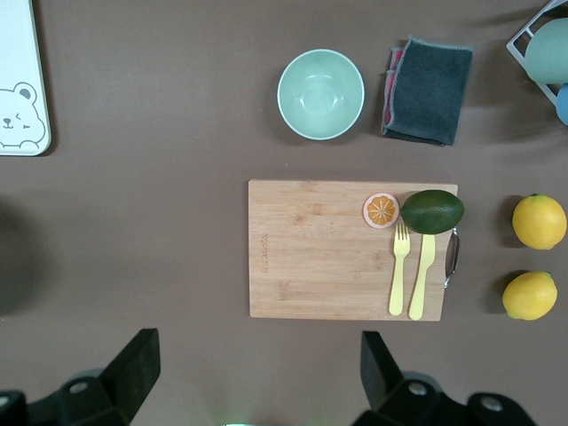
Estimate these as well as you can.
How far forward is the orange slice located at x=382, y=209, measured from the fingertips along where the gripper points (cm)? Close to 38 cm.
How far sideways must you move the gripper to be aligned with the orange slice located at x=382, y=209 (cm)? 17 cm right or so.
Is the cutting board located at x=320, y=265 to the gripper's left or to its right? I'd say right.
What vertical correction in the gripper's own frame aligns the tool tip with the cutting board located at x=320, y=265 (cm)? Move the gripper 7 cm down.
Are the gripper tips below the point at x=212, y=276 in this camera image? Yes.
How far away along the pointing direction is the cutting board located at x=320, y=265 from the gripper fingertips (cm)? Approx. 40 cm.
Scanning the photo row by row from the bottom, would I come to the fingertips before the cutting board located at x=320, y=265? Yes.
